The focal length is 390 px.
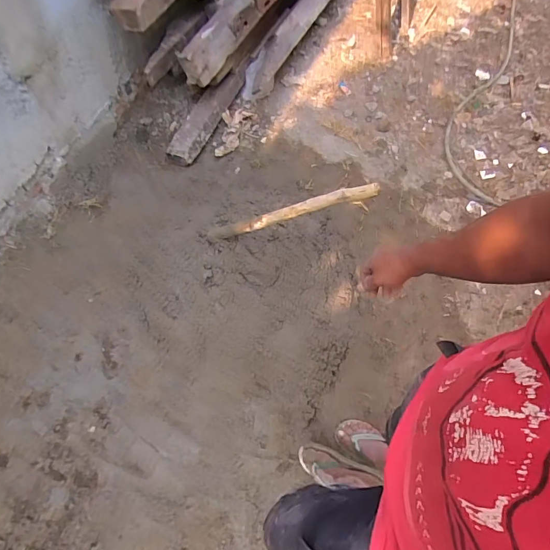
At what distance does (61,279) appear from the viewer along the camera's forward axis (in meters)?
1.538

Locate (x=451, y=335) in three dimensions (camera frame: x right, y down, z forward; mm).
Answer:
(660, 222, 1447)

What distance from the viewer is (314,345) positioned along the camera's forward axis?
1.304m

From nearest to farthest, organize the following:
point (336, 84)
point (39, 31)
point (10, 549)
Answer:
point (10, 549)
point (39, 31)
point (336, 84)

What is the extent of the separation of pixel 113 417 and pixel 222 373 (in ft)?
1.237

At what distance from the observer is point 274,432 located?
130.2 cm

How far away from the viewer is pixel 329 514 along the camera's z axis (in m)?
0.595

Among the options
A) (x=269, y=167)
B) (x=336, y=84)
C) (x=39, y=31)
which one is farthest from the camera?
(x=336, y=84)

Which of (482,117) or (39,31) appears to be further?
(482,117)

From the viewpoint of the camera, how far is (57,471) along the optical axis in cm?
127.7

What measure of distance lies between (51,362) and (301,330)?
860 mm

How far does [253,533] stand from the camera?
3.922 ft

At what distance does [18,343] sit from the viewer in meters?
1.440

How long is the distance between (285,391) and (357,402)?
24.2 cm

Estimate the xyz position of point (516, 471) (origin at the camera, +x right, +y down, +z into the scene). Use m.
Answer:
(0.152, 0.123, 0.246)

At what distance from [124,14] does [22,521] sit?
1676 mm

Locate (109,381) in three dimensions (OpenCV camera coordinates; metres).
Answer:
(-0.556, 0.355, 1.391)

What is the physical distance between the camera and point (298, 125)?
185.5 centimetres

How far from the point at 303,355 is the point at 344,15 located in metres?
1.994

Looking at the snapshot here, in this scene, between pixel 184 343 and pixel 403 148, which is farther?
pixel 403 148

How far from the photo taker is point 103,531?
121.3cm

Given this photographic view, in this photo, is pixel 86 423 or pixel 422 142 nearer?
pixel 86 423

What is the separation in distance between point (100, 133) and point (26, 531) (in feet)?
4.692
